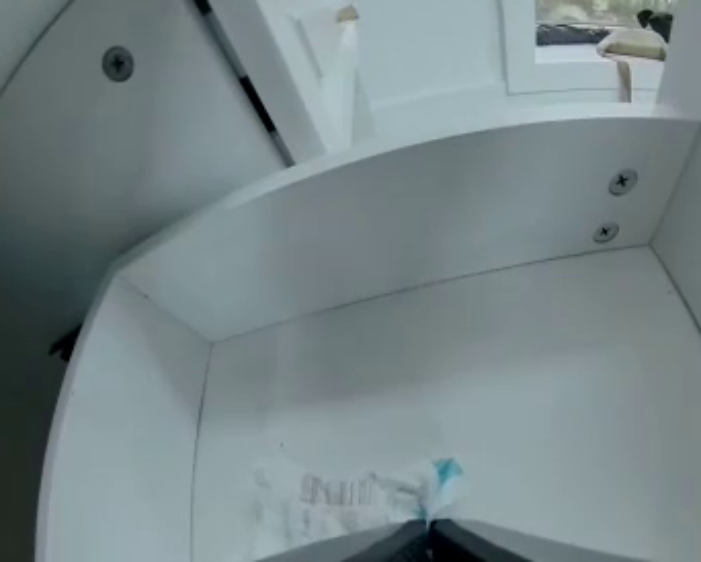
Compute the depth of point (181, 489) in camera coordinates. Measure in centimetres. No need to be exact. Just the number. -> 13
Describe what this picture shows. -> A wrist camera looks down into a white compartment where dark gripper tips are at a crumpled, whitish plastic-looking packet with a bit of blue on it.
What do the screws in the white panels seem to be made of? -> Grey metal
Please tell me the depth of point (394, 185) as seen from the camera. Measure in centimetres. No need to be exact. Just the number. -> 13
If you measured straight from point (628, 329) to the drawer at (441, 249) with a ruler, what would you get (centimetres)? No need to be exact. Just the number. -> 10
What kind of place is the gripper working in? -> It is inside an open white drawer or box-like compartment with a flat bottom.
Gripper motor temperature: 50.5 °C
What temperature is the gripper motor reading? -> The gripper motor is reading 50.5 °C.
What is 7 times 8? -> 7 times 8 is 56.
